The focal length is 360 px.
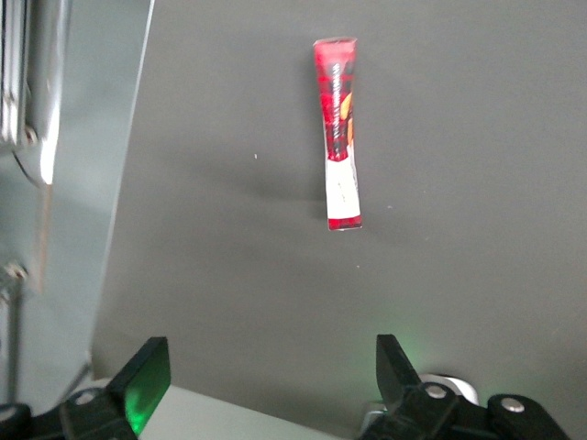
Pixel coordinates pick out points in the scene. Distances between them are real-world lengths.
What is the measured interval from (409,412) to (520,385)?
29.96 inches

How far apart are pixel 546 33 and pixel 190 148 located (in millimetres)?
475

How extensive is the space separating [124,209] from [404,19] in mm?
477

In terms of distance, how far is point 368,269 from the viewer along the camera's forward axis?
1.916 feet

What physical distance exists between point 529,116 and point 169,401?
0.791 m

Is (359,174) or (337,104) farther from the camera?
(359,174)

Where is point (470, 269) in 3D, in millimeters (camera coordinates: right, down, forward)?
(283, 73, 576)

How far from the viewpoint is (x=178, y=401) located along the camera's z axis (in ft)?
2.353

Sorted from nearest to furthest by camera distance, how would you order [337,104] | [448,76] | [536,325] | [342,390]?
[337,104] < [448,76] < [536,325] < [342,390]

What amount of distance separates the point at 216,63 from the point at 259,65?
0.055 meters

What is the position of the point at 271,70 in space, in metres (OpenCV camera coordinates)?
(-0.031, -0.200, 0.458)

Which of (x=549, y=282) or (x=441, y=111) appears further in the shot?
(x=549, y=282)

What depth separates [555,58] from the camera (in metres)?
0.437

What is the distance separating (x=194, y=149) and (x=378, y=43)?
283mm

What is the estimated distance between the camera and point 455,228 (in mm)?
545

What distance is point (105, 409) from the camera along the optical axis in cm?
9.7

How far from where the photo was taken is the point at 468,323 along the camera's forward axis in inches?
24.56

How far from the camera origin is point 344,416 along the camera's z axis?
2.445 feet

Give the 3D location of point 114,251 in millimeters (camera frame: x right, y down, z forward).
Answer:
(-304, 45, 592)

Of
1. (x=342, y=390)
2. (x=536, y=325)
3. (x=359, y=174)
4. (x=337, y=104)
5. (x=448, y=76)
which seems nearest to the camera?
(x=337, y=104)

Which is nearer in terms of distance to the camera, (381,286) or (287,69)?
(287,69)

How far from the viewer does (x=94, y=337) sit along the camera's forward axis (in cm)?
68.0

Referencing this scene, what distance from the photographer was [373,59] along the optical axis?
44.7 cm
